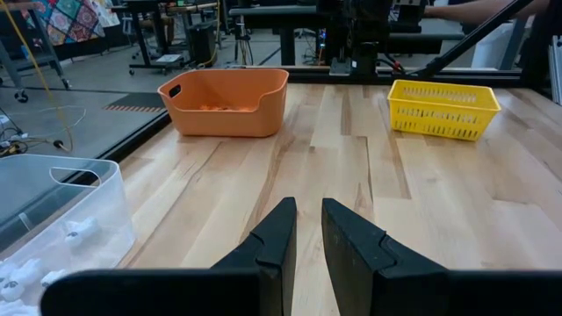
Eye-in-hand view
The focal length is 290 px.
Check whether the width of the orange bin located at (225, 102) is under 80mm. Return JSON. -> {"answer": false}
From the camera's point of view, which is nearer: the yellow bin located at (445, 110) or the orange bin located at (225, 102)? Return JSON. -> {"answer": "yellow bin"}
